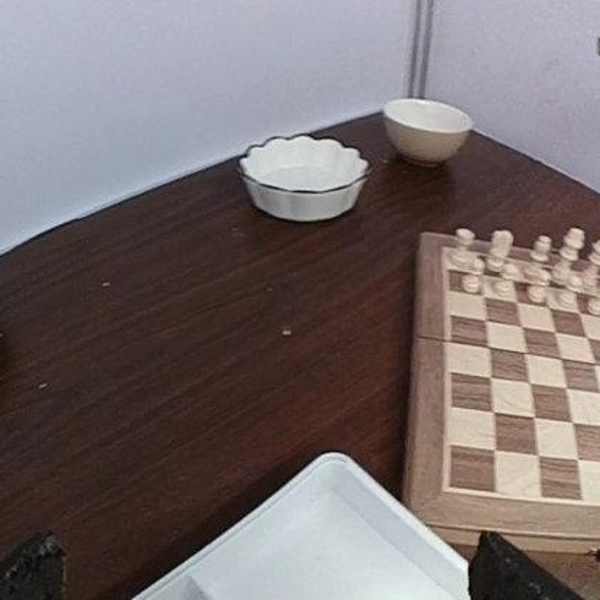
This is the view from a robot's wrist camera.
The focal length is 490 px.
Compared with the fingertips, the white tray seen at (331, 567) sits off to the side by 36 mm right.
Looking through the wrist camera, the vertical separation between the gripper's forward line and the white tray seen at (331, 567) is 146 mm down.
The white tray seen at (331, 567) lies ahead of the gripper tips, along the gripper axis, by 106 mm.
